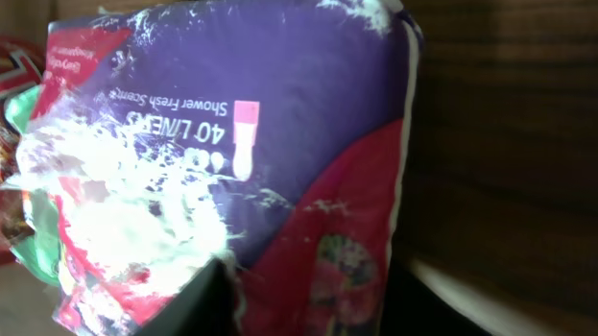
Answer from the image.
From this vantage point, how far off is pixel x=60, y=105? 9.4 centimetres, roughly.
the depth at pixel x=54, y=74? Approximately 10.2 centimetres.
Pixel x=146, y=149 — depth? I'd estimate 7.5 centimetres.
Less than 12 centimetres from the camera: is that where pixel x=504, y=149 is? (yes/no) yes
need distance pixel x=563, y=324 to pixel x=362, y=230 Close to 6.8 centimetres.
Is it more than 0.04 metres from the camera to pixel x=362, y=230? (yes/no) yes
